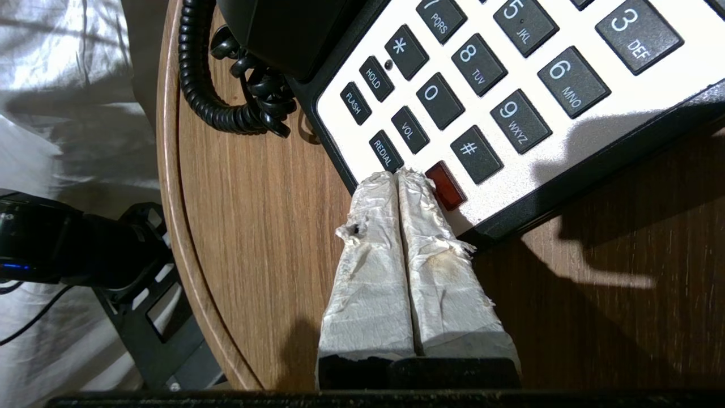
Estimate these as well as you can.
The range from the camera to the red key near <446, 185> is 11 cm.
The direct distance between point <98, 166> and the red key near <446, 185> works out to 54 cm.
Along the camera's viewing axis, point <98, 166> is 49 cm out.
Point <412, 120> is at a depth of 12 cm.
The direct distance between point <537, 324> and point <704, 54> works out to 10 cm.
Relative to point <704, 54>, point <537, 324> is further back by 7 cm.
In terms of distance to the camera, between point <331, 130> and point <427, 147> the larger belongs to point <331, 130>.
Point <573, 376> sits 13 cm from the camera.
